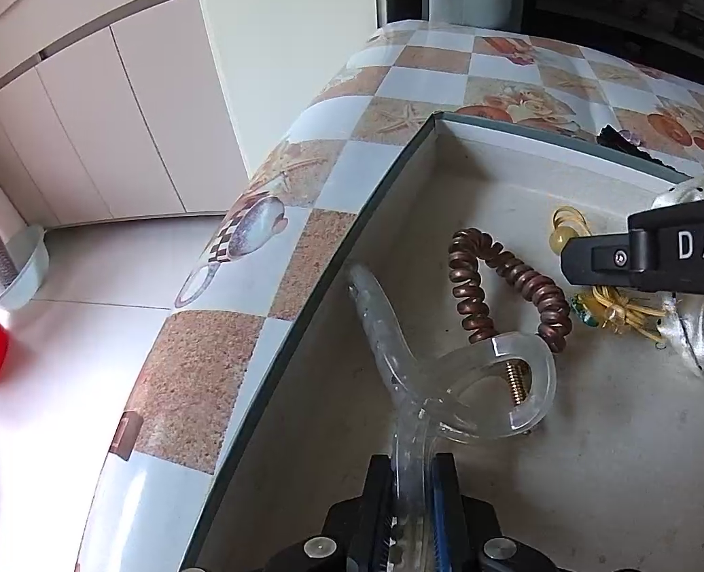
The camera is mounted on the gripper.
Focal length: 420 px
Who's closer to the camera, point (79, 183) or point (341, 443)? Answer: Point (341, 443)
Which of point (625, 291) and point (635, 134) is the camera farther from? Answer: Point (635, 134)
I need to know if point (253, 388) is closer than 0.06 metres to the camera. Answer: No
